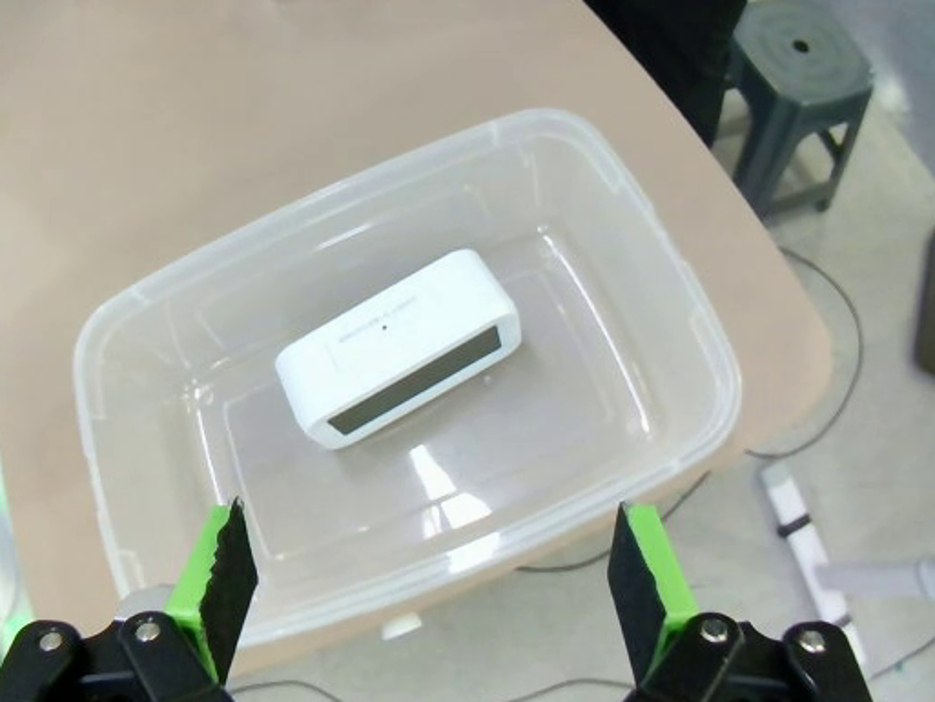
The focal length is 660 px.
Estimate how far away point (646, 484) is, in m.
0.271
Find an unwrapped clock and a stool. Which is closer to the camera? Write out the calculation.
Unwrapped clock: at (398, 347), depth ≈ 35.1 cm
Stool: at (804, 68), depth ≈ 97.2 cm
Compare the depths: 35.1 < 97.2
Closer: unwrapped clock
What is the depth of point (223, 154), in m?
0.521
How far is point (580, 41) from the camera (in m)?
0.487
